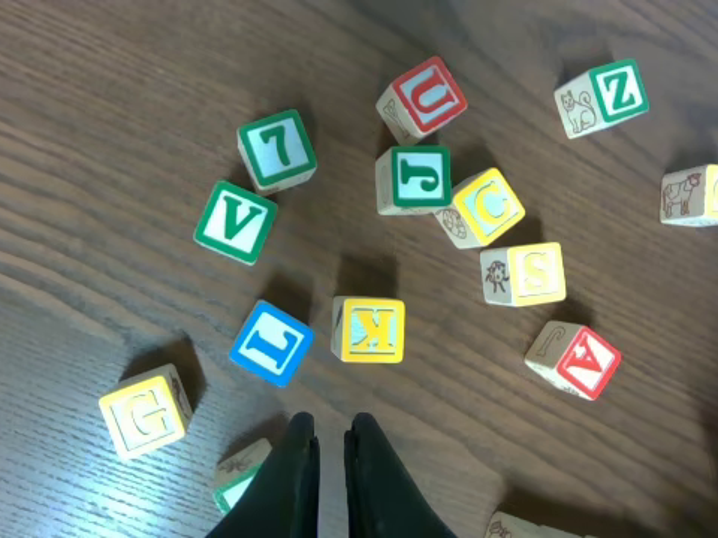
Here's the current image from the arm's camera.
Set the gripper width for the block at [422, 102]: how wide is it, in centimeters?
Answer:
3.9 centimeters
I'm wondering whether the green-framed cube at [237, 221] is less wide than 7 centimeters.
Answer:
yes
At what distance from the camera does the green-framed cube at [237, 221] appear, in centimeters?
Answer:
22.1 centimeters
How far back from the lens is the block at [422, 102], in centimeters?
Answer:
23.6 centimeters
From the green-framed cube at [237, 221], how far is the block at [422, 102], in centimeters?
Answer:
10.7 centimeters
